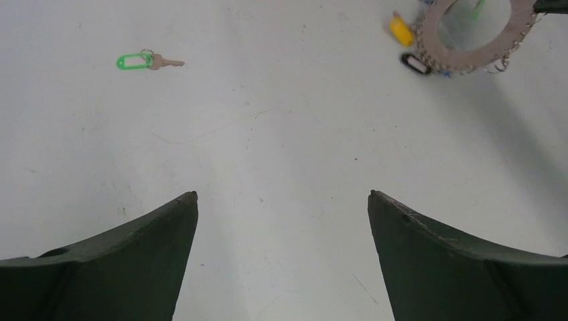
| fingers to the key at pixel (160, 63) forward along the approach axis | 292 millimetres |
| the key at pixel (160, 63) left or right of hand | Left |
